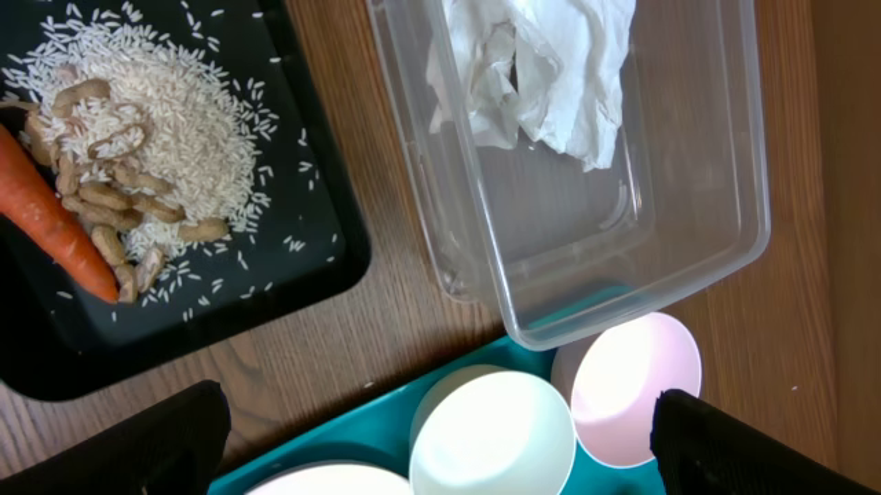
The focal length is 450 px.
Operator: Does a leftward nudge carry the black tray @ (72, 351) toward the centre or away from the centre of the image?
1: toward the centre 2: away from the centre
Robot: 2
Operator: Which side of centre, right or left, is the only one the part of the black tray @ (72, 351) is present in?
1: right 2: left
Robot: 2
